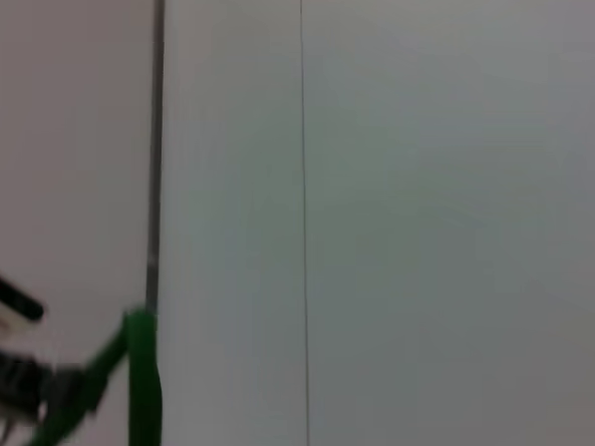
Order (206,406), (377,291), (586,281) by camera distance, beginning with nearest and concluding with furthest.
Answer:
1. (586,281)
2. (377,291)
3. (206,406)

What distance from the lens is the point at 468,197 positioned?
0.478 meters

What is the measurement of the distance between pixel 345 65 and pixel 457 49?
144 mm

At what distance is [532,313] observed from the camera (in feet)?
1.411

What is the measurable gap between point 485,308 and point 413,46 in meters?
0.234

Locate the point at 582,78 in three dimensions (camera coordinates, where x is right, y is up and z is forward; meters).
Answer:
(0.188, 0.096, 0.406)

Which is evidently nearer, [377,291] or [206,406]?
[377,291]

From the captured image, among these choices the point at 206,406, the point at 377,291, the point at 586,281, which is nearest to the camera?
the point at 586,281

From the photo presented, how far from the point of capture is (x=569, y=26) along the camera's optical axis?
1.363 ft

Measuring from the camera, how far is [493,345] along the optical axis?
452 millimetres

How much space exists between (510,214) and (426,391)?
0.528 ft

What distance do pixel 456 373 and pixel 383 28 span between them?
31.5 centimetres

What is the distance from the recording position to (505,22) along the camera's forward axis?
1.502 feet

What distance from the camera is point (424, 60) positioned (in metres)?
0.524

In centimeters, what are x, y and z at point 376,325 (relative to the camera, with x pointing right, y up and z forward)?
(7.2, -9.3, 55.3)

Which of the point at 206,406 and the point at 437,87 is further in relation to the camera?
the point at 206,406

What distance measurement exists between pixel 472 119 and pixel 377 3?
169 millimetres

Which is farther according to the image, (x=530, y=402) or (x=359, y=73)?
(x=359, y=73)

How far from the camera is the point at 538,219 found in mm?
430

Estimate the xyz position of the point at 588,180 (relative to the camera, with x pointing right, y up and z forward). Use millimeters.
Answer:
(191, 28, 402)

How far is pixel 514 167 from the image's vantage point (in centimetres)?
44.7

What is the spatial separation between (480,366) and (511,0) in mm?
273

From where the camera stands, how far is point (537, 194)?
1.412 feet
